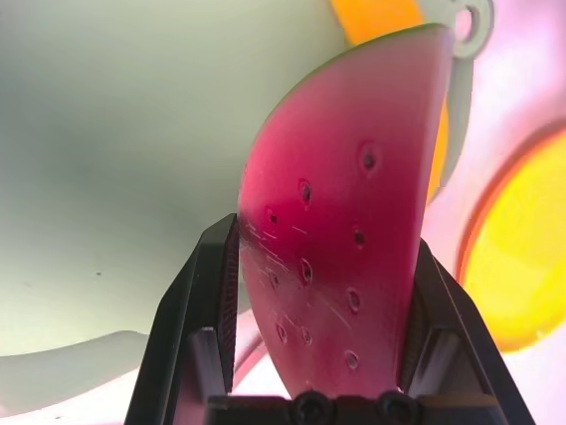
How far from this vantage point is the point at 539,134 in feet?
0.85

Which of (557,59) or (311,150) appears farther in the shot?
(557,59)

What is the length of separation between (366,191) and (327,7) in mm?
117

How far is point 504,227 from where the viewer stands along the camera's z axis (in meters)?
0.27

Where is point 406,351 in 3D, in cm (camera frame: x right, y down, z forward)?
(3.0, 3.4, 9.7)

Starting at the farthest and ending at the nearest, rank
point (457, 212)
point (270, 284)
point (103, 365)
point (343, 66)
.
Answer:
point (457, 212)
point (103, 365)
point (270, 284)
point (343, 66)

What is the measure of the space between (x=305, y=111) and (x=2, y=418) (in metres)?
0.19

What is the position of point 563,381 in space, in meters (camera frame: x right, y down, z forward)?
(0.280, 0.169, 0.397)

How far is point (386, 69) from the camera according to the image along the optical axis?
0.07m

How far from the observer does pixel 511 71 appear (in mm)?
227

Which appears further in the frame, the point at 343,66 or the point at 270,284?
the point at 270,284

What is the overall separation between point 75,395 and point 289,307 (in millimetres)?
125

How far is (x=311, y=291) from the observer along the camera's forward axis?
11.5 cm

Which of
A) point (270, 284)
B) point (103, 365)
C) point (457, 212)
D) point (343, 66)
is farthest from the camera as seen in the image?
point (457, 212)

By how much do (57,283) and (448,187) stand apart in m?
0.22

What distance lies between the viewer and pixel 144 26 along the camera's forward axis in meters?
0.14

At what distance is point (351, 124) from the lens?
84 millimetres

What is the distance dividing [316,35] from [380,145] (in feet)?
0.36

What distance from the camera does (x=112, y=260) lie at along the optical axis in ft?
0.55

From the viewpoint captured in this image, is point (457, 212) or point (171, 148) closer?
point (171, 148)

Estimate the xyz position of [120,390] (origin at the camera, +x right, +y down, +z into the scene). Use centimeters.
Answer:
(-7.9, 8.7, 19.0)

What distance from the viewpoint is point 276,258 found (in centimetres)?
12.6

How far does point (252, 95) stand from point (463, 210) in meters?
0.16
